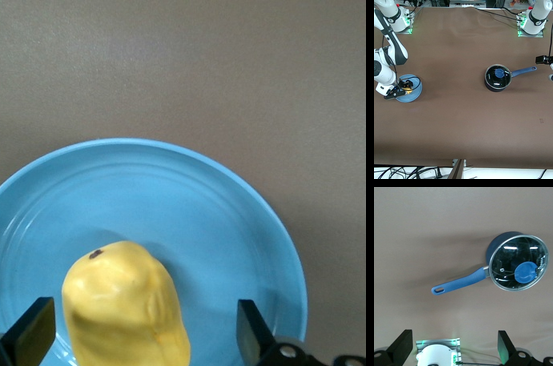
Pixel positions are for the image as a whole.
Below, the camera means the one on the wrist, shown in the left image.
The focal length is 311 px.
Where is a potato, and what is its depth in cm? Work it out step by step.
Pixel: (125, 313)
Opposite edges: (68, 332), (179, 305)
Span in the image = sqrt((179 - 68)^2 + (332 - 305)^2) = 114 px
Real span: about 5.7 cm
Distance = focal length * real span / span in the image = 311 * 5.7 / 114 = 15.6 cm
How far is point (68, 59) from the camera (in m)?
0.179
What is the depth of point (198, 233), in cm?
18.4
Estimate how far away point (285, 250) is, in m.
0.167
